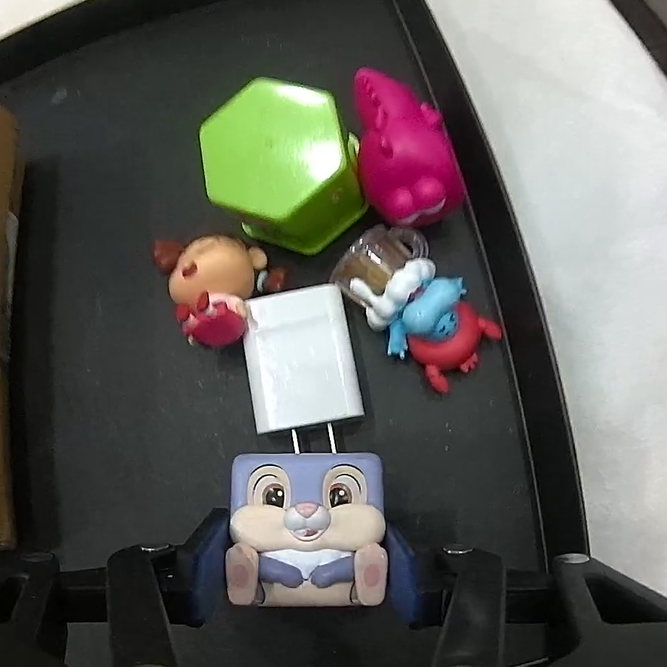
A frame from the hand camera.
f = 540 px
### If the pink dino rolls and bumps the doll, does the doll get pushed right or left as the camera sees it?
left

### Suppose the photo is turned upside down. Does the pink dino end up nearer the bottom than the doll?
yes

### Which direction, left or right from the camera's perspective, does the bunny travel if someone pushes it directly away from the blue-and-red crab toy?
left

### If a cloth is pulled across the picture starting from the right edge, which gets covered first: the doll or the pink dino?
the pink dino

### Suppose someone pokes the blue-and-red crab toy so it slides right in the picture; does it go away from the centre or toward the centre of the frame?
away from the centre

